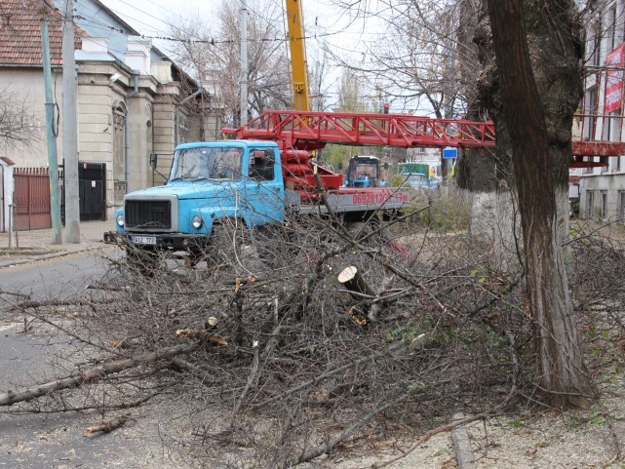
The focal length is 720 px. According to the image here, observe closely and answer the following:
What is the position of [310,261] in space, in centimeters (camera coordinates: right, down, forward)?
(-2, 23, 593)

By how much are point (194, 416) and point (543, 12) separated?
442 cm

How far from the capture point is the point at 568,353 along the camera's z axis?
5051 millimetres

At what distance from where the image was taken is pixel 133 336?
6.25 meters

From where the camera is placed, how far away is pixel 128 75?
32806 millimetres

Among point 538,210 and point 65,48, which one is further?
point 65,48

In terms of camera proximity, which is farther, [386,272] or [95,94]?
[95,94]

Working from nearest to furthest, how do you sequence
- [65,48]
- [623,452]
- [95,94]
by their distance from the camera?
[623,452] → [65,48] → [95,94]

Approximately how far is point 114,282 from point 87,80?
24.1m

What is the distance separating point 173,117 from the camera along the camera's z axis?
126ft

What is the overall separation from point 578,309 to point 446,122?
9406 millimetres

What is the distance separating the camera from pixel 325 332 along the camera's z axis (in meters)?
5.61

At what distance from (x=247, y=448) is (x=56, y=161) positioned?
55.5 ft

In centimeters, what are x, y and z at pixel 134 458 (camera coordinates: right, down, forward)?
(-123, 155, 491)

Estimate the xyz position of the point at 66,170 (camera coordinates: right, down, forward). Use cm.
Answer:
(-681, -178, 1966)

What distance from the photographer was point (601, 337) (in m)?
6.45

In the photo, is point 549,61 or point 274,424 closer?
point 274,424

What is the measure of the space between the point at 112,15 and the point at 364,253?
119 ft

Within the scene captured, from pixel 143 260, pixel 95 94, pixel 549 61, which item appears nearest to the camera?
pixel 549 61

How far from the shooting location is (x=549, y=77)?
6308 mm

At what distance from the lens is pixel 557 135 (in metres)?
6.70

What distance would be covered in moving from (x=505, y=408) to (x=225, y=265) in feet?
9.10

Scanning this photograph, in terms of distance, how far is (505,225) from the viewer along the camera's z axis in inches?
382
